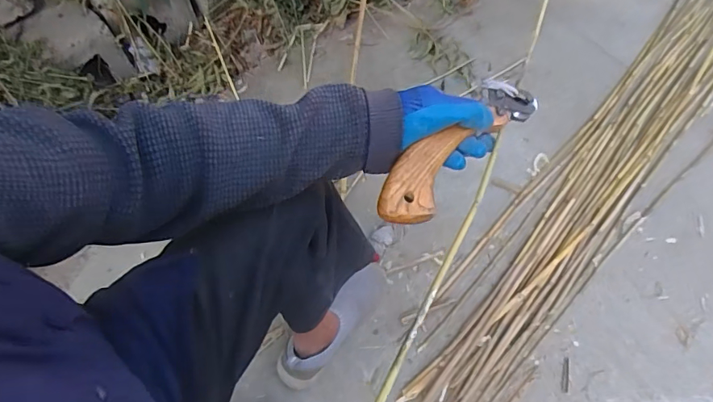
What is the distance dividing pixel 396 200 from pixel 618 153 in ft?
2.792

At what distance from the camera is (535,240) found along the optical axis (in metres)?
0.971

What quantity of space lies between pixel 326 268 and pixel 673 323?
74.4cm

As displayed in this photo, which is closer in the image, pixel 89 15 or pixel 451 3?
pixel 89 15

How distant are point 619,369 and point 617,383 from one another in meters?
0.027

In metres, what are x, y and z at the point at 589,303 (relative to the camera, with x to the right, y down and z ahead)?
(0.453, 0.199, 0.923)

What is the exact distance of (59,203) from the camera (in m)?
0.298

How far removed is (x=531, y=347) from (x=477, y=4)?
2.964 feet

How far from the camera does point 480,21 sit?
50.35 inches

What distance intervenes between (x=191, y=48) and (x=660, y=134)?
1112 millimetres

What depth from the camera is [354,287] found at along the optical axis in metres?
0.855

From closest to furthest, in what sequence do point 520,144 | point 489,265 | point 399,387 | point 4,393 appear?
point 4,393 < point 399,387 < point 489,265 < point 520,144

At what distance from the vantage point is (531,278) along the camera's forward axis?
925 millimetres

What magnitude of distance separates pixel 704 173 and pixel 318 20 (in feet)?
3.194

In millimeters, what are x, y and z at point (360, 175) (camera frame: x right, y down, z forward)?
(8, -56, 1046)

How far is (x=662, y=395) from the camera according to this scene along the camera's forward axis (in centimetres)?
86.1

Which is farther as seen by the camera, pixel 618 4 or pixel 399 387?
pixel 618 4

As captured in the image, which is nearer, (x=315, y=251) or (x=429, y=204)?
(x=429, y=204)

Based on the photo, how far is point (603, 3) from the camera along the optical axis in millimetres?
1270

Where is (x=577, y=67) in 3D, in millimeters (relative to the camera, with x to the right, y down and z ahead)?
(539, -326, 1159)

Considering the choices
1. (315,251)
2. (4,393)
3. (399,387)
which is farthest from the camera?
(399,387)

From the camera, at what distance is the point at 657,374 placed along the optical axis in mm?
876

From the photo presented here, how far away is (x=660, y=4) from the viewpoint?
4.145 feet
